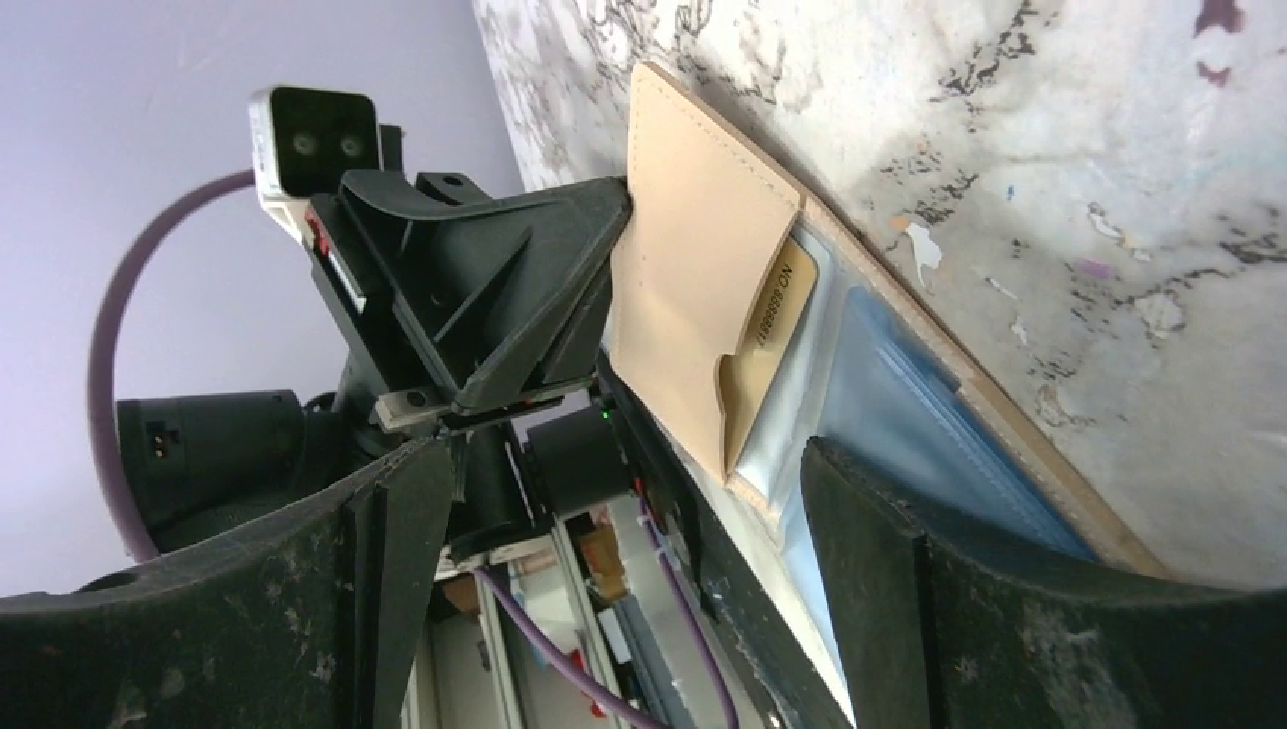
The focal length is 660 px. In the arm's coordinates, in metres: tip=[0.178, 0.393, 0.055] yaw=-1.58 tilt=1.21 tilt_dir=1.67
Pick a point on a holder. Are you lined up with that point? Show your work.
Holder: pixel (691, 257)
Spot straight below the gripper: (786, 396)
Error right in the picture: about -0.035 m
Error up in the picture: about 0.017 m
Picture right, in the arm's axes = (cos(yaw), sin(yaw)) = (cos(-1.58), sin(-1.58)) = (-0.009, -1.000)
Picture up, in the arm's axes = (-sin(yaw), cos(yaw)) = (1.000, -0.009)
Move = error right * picture right + error up * picture up = -0.035 * (-0.009, -1.000) + 0.017 * (1.000, -0.009) = (0.017, 0.035) m
Target = tip + move = (0.178, 0.393) + (0.017, 0.035) = (0.195, 0.428) m
Distance to move = sqrt(0.017^2 + 0.035^2) = 0.039 m
Lined up (within 0.02 m)? 0.039 >= 0.02, so no
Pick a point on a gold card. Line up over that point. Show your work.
Gold card: pixel (776, 304)
Spot straight below the gripper: (786, 396)
Error right in the picture: about -0.010 m
Error up in the picture: about 0.023 m
Picture right, in the arm's axes = (cos(yaw), sin(yaw)) = (cos(-1.58), sin(-1.58)) = (-0.009, -1.000)
Picture up, in the arm's axes = (-sin(yaw), cos(yaw)) = (1.000, -0.009)
Move = error right * picture right + error up * picture up = -0.010 * (-0.009, -1.000) + 0.023 * (1.000, -0.009) = (0.023, 0.010) m
Target = tip + move = (0.178, 0.393) + (0.023, 0.010) = (0.201, 0.403) m
Distance to move = sqrt(0.023^2 + 0.010^2) = 0.025 m
Already lined up (within 0.02 m)? 0.025 >= 0.02, so no
